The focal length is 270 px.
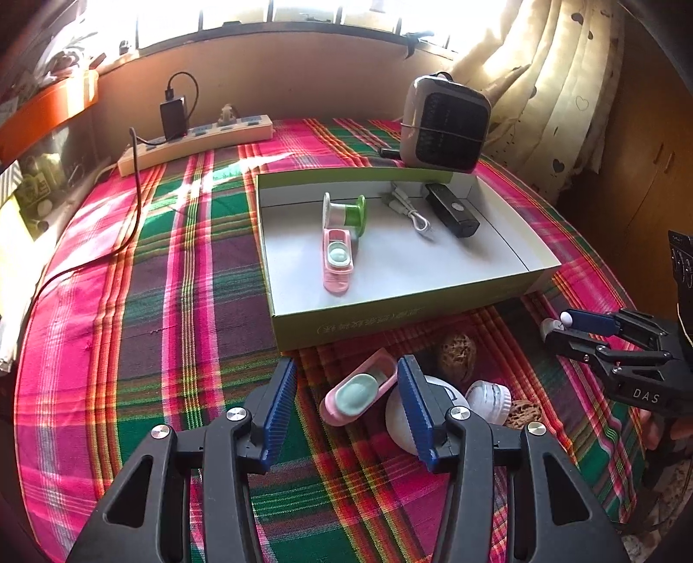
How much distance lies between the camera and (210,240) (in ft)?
0.64

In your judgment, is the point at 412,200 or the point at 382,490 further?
the point at 412,200

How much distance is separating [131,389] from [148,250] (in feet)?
0.40

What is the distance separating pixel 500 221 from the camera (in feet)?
0.80

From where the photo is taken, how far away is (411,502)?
10.0cm

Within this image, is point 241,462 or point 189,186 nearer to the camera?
point 241,462

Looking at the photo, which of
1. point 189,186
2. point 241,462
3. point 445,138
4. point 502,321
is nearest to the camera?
point 241,462

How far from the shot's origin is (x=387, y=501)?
10.1 centimetres

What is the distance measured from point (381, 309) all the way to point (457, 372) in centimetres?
5.4

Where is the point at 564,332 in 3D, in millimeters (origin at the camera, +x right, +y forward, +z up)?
(157, 144, -28)

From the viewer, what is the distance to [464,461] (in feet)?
0.18

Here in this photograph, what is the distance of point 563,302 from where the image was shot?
0.667 ft

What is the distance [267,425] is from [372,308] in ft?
0.26

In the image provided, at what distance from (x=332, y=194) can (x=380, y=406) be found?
18.6 centimetres

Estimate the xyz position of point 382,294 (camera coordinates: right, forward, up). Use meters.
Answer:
(0.024, 0.179, 0.000)

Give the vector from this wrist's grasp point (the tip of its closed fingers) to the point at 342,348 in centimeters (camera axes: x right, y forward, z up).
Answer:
(-0.2, 2.1, 0.3)

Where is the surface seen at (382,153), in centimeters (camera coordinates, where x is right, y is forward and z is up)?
(5.1, 33.6, 19.8)

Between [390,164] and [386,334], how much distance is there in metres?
0.25

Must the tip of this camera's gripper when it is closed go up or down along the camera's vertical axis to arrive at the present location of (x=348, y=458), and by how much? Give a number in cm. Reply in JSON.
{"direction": "down", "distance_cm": 4.6}

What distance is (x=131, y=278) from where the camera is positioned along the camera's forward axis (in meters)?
0.16

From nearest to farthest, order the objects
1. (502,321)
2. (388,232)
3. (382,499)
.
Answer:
(382,499) < (502,321) < (388,232)

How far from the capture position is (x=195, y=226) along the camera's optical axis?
20.2 cm

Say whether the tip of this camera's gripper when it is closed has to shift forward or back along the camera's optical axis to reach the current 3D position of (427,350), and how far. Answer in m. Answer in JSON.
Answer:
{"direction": "forward", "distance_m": 0.027}

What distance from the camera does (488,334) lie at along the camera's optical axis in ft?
0.56

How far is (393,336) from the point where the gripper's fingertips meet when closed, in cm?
4.2

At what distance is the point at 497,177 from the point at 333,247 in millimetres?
390

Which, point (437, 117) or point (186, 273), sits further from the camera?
point (437, 117)
